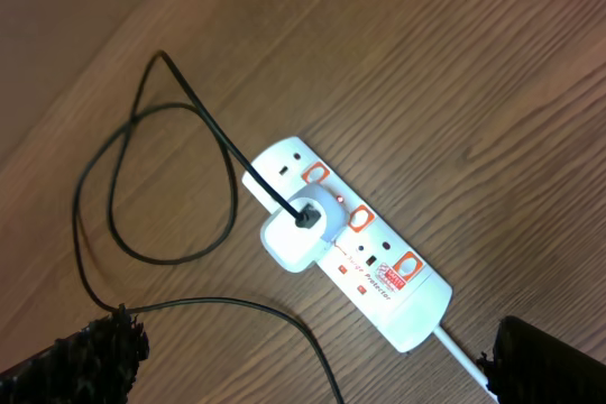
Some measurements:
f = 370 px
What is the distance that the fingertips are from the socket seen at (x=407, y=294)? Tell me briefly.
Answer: roughly 0.204 m
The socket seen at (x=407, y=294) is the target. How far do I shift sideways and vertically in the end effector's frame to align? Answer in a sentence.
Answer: Move the gripper 0.068 m right and 0.113 m down.
